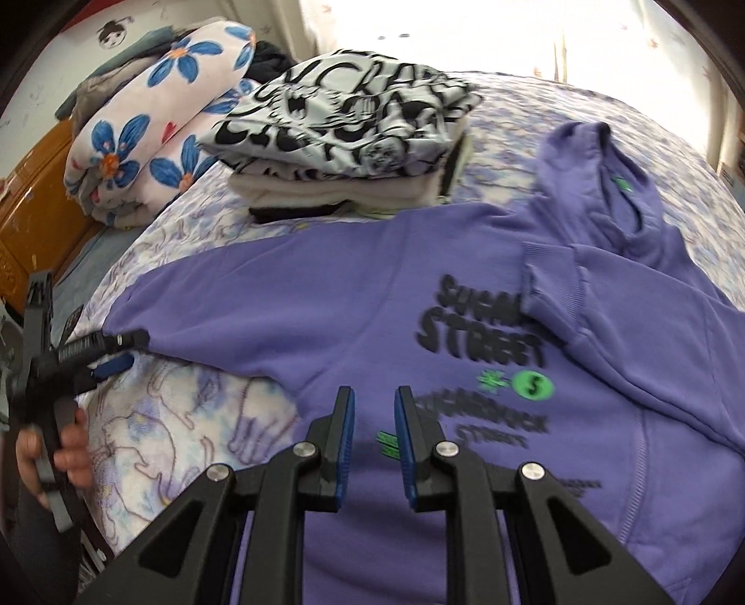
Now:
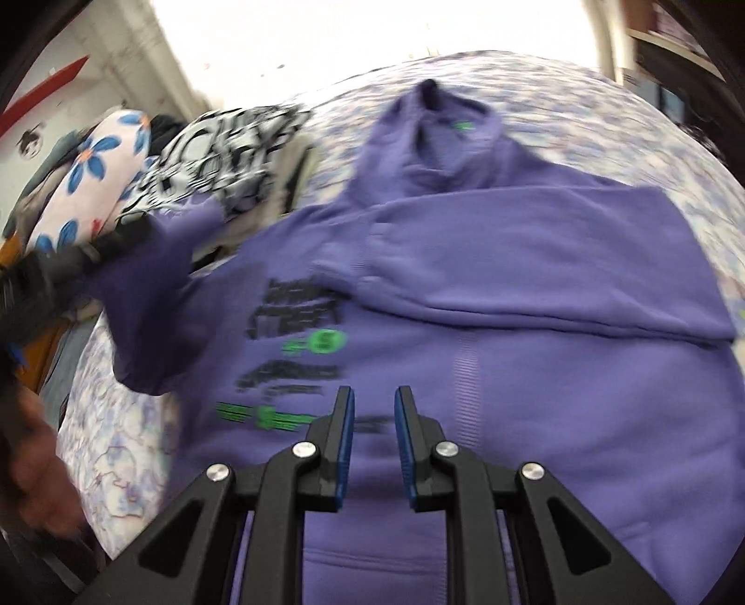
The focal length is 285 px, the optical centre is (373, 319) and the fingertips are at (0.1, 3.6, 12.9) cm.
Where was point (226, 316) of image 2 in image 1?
[382, 303]
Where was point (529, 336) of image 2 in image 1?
[676, 426]
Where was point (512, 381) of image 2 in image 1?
[663, 462]
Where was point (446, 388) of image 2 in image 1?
[627, 460]
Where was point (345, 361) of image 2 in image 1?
[549, 413]
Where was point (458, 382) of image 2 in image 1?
[637, 457]
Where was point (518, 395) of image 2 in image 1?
[664, 474]
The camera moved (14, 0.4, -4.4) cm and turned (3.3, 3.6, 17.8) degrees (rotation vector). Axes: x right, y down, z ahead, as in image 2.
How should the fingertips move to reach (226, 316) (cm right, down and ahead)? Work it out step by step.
In image 1: (382, 303)
Lens distortion: too large to triangulate
Depth by eye ≈ 26.4 cm
Right of the camera ≈ -15.0 cm
Down from the camera ≈ -0.3 cm
From the fingertips = (right, down, depth) - fingertips = (-15.0, -0.3, 26.4) - (0.1, 3.6, 12.9) = (-15.1, -3.9, 13.5) cm
Is that point where the fingertips would close? no
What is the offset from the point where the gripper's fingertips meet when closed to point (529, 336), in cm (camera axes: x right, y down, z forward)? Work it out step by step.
In image 1: (676, 426)
Lens distortion: too large to triangulate
Depth by eye ≈ 16.5 cm
Right of the camera ≈ 10.1 cm
Down from the camera ≈ 1.1 cm
From the fingertips = (right, down, depth) - fingertips = (10.1, 1.1, 16.5) - (0.1, 3.6, 12.9) = (10.0, -2.5, 3.6) cm
Is that point where the fingertips would close? no
